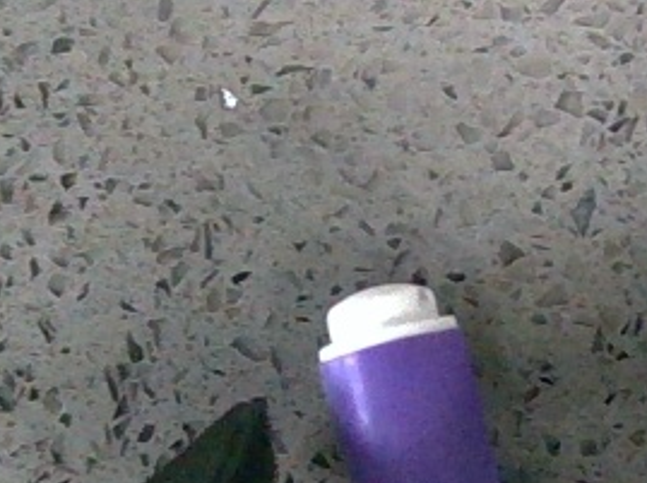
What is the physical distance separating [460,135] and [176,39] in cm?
3.6

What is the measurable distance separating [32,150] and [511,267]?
0.059 meters

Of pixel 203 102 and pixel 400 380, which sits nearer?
pixel 400 380

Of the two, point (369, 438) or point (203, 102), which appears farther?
point (203, 102)

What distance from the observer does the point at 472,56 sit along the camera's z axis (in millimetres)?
111

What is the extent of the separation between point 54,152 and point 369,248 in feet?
0.131

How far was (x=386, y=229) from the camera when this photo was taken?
4.34 inches

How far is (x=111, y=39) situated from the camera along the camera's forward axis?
122mm

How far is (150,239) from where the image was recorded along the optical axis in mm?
116

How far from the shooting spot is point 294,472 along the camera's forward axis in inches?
4.27

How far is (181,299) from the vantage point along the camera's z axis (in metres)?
0.114

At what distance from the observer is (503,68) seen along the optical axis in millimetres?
110

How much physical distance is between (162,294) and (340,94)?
31mm

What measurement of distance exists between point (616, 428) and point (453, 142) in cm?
3.7

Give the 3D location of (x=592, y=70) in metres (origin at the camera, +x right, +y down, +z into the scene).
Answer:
(0.031, -0.020, 0.108)

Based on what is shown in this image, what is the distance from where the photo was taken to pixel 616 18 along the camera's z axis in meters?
0.108

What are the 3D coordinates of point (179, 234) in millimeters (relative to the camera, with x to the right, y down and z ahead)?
(-16, -1, 116)

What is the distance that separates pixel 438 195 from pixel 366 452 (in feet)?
0.101

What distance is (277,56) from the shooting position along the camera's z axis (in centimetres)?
11.6

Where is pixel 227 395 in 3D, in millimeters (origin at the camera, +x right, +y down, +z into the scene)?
(-10, 17, 111)
